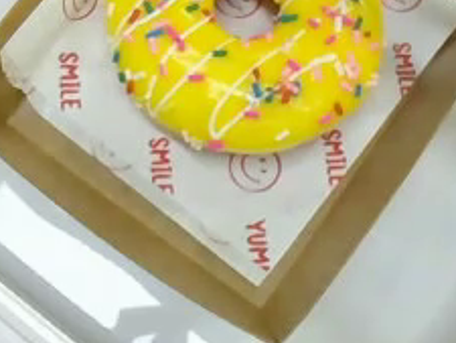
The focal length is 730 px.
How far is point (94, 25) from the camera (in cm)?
25.0
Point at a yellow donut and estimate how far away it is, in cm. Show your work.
Pixel: (230, 92)
Opposite edges: (108, 18), (380, 18)
Apparent span = 380 - 108 = 272 px
Real span ≈ 8.8 cm
Distance from the camera = focal length * real span / apparent span = 730 * 8.8 / 272 = 23.6 cm
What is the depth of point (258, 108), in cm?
22.1
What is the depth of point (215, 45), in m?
0.22
